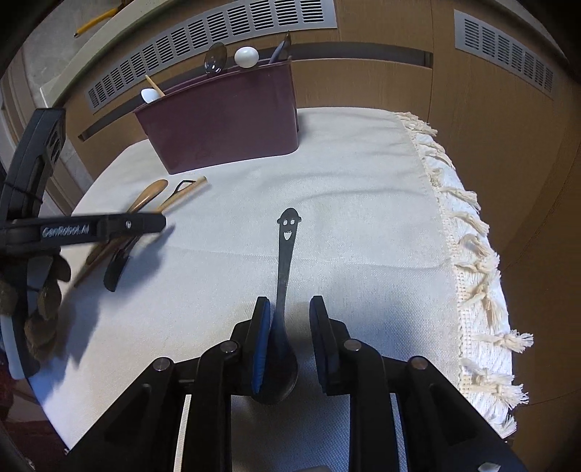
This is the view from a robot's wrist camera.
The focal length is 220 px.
In this picture, how far from the camera is the spot at pixel 112,178? (Unit: inches) Reply in plain English. About 12.5 in.
In this picture, how far from the camera is the spot at pixel 320,232? (Unit: inches) Reply in plain English. About 6.3 in.
In this picture, how far from the camera is the spot at pixel 313,320? (Unit: inches) Reply in plain English. About 4.1 in.
In this picture, how far from the camera is the spot at pixel 438,183? (Unit: inches) Reply in plain English. About 6.5 in.
In this picture, how far from the camera is the spot at pixel 177,77? (Unit: inches) Reply in plain English. About 11.5 in.
In this picture, how far from the camera is the spot at pixel 231,196? (Unit: inches) Reply in plain English. About 8.0 in.
Report the depth value at the spot at pixel 347,406. (Unit: inches) Reply in plain English. Close to 3.5 in.
